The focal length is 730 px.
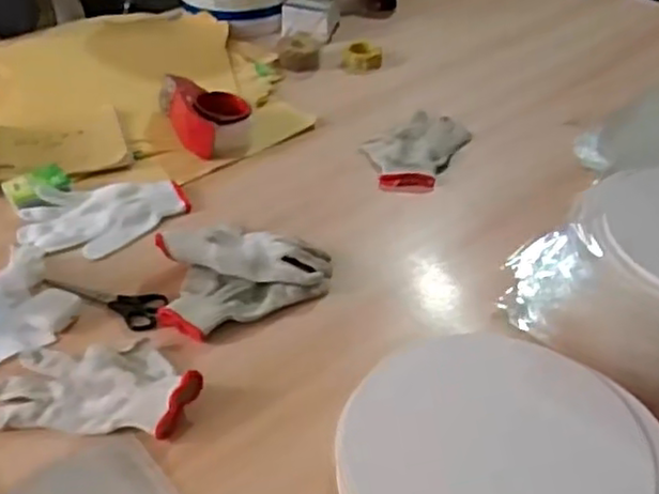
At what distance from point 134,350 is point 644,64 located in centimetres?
90.6

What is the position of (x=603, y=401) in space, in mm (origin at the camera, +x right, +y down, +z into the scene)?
(229, 129, 598)

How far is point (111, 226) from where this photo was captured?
2.852 ft

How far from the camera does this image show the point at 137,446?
2.037ft

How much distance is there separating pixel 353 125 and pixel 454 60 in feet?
0.895

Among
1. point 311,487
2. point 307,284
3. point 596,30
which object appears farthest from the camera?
point 596,30

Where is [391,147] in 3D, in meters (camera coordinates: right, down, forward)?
(0.087, -0.141, 1.037)

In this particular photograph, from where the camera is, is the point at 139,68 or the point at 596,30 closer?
the point at 139,68

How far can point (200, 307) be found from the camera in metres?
0.749

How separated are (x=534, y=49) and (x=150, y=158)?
0.668m

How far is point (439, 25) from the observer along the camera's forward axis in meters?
1.284

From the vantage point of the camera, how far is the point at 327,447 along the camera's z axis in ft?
2.026

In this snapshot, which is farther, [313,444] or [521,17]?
[521,17]

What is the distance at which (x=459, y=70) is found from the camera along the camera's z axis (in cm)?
122.8

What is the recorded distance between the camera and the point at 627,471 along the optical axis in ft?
1.779

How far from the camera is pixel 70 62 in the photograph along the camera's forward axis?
1.149m

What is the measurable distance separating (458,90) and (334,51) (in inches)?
8.87

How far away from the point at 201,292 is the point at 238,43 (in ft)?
2.065

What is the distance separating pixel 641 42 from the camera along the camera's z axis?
1225mm

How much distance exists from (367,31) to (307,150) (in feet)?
1.290

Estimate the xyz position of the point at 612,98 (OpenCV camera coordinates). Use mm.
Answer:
(428, -223, 1107)

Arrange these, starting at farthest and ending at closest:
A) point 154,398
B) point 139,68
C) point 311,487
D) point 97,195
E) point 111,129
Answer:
point 139,68
point 111,129
point 97,195
point 154,398
point 311,487

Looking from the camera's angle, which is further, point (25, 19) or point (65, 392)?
point (25, 19)
